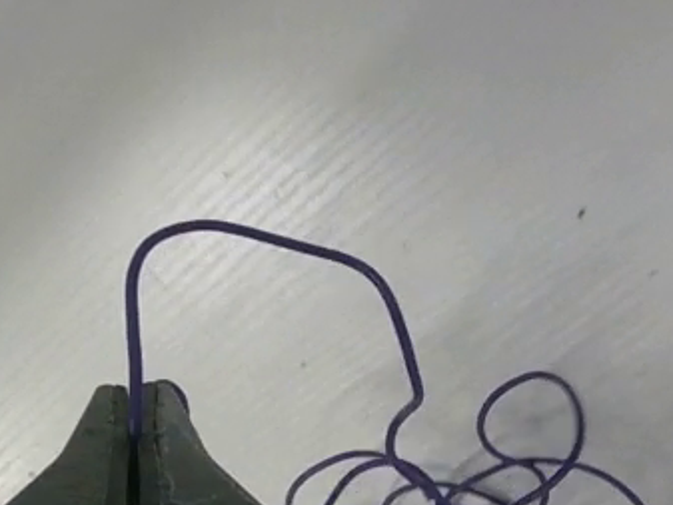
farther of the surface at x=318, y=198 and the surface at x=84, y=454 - the surface at x=318, y=198
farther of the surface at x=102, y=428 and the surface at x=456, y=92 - the surface at x=456, y=92
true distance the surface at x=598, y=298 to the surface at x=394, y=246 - 5 centimeters
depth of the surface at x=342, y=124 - 25 centimeters
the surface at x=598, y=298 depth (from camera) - 24 centimeters
